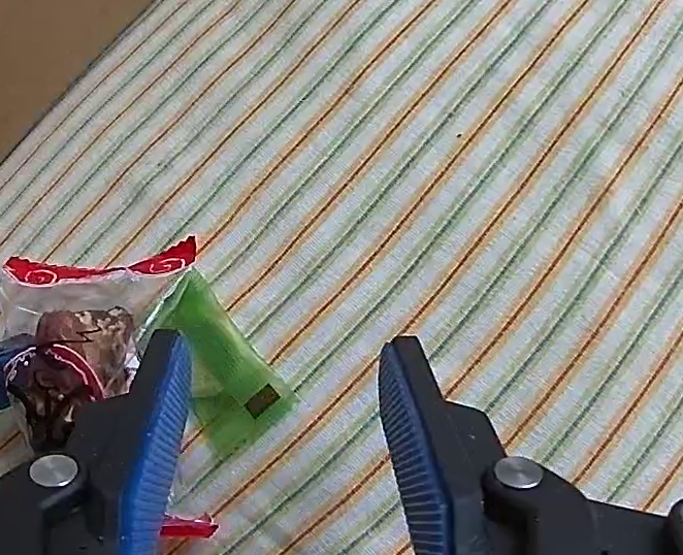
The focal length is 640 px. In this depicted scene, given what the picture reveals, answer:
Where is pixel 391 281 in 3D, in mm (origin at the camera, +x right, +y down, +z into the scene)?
(12, 1, 157)

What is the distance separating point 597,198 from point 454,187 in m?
0.04

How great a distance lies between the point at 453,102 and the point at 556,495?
11.7 centimetres

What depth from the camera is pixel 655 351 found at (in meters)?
0.14

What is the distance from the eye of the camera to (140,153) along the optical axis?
0.18 m

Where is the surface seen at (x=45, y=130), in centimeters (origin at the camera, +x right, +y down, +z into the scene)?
(-10.0, -4.8, 19.4)

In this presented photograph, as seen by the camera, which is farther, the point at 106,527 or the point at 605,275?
the point at 605,275

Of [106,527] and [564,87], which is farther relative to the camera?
[564,87]

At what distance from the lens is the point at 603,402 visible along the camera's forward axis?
0.14 meters

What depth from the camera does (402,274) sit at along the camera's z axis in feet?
0.52

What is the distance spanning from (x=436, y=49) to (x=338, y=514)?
12.8 centimetres

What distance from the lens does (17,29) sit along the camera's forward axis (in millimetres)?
158

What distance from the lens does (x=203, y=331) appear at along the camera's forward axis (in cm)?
15.3

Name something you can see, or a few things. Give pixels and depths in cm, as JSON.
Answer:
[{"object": "green packet", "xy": [229, 363], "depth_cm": 15.4}, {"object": "striped cloth", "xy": [635, 209], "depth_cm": 14.9}]

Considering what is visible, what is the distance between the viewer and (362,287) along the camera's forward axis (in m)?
0.16

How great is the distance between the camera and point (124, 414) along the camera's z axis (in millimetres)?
92

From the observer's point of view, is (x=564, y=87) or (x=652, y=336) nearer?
(x=652, y=336)

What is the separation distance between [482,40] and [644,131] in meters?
0.05
